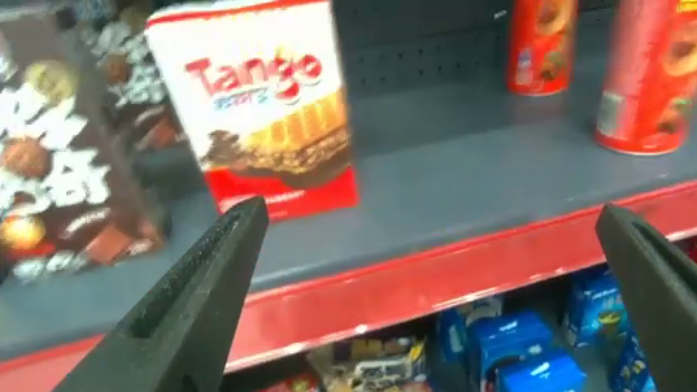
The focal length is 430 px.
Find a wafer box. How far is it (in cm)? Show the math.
Position in the image: (262, 105)
Edge pixels: (179, 120), (345, 96)
Apparent span = √((345 − 179)² + (120 − 96)²) = 168 px
Physical span ≈ 9.9 cm
Distance from the camera = focal length × physical span / apparent span = 430 × 9.9 / 168 = 25.3 cm
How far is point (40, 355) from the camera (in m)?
0.238
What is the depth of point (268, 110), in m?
0.258
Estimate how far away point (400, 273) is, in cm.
27.4
